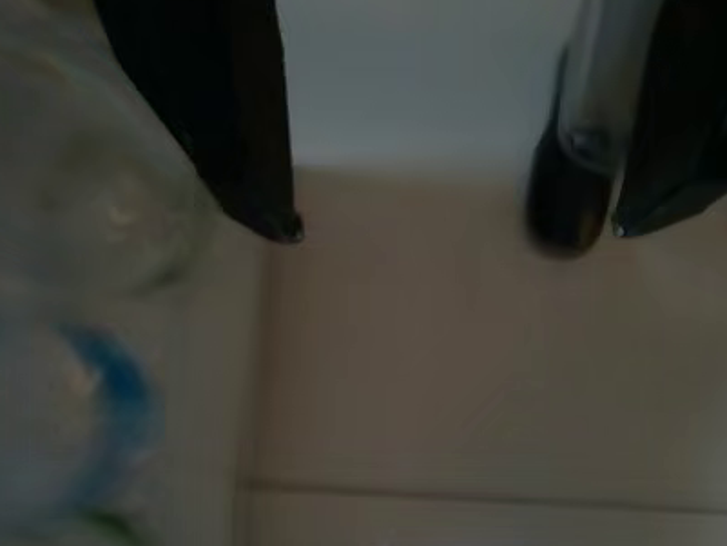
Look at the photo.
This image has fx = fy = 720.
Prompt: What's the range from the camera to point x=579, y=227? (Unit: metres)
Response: 0.594 m.

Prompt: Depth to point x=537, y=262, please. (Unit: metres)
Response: 0.606 m.

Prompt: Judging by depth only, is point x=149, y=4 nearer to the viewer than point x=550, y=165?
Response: Yep.

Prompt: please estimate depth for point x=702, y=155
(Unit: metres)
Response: 0.083 m.

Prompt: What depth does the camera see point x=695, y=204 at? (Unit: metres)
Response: 0.092 m.

